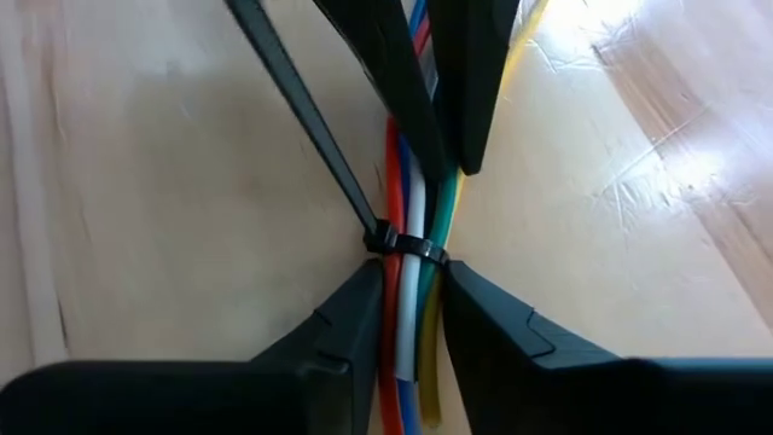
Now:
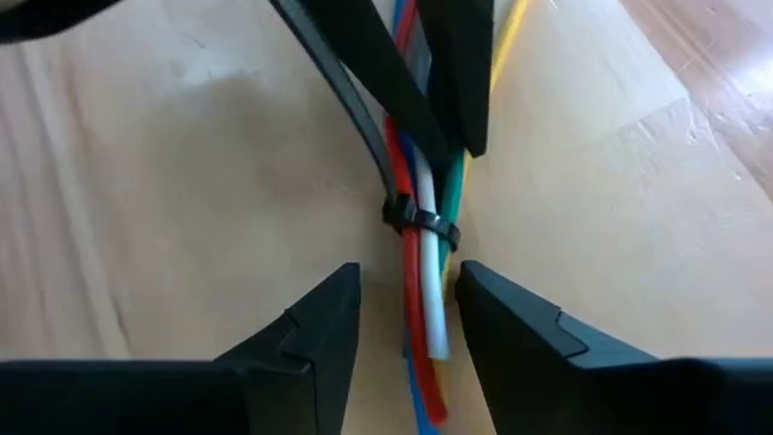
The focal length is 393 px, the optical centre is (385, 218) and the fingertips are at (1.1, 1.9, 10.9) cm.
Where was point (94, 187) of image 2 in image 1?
[55, 176]
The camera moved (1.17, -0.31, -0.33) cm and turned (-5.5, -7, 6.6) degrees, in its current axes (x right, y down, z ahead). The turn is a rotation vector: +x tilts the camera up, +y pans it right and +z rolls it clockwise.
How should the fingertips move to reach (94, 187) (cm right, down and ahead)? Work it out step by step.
Same point in image 1: (55, 176)
Lens distortion: small
Corrected for the turn = (55, 176) rotated by (5.5, 7, -6.6) degrees = (122, 176)
Disparity in x = 122 - 94 = 28 px
Pixels from centre = 122 - 385 = -263 px
Depth = (focal length · move right - pixels from centre · move ahead) / disparity = (393 · 1.17 - (-263) · (-0.33)) / 28 = (459.81 - 86.79) / 28 = 373.02 / 28 = 13.3 cm
Right of the camera ≈ -10.0 cm
Down from the camera ≈ -1.1 cm
Offset = (right, down, depth) - fingertips = (-10.0, -1.1, 13.3) - (1.1, 1.9, 10.9) = (-11.1, -3.0, 2.4) cm
If I closed now, would that point be between the fingertips? no
